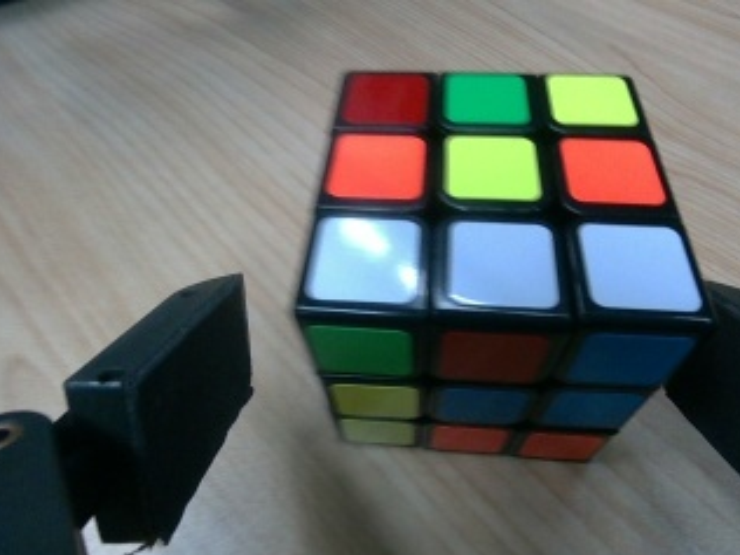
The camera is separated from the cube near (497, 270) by 6.9 cm.
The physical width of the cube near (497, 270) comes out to 5.3 cm.
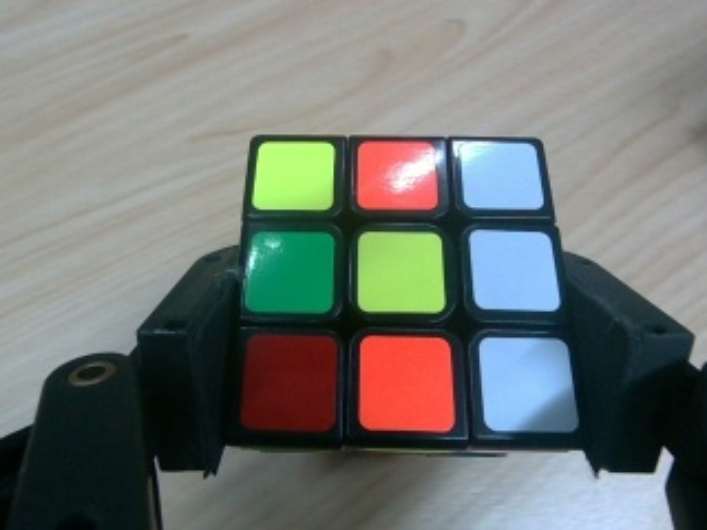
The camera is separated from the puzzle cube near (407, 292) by 8.8 cm.
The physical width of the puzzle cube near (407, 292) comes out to 5.9 cm.
